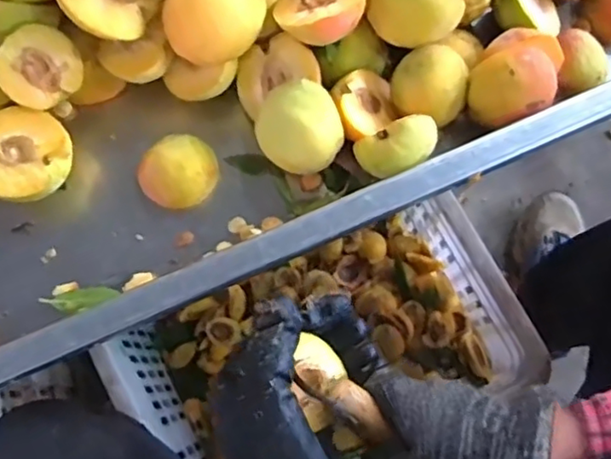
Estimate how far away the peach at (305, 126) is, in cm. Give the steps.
Edge pixels: (301, 79), (301, 175)
True size: about 6.8 cm
Size in the image = 175 - 79 = 96 px
Focal length: about 620 px
Depth = focal length * true size / size in the image = 620 * 6.8 / 96 = 43.9 cm
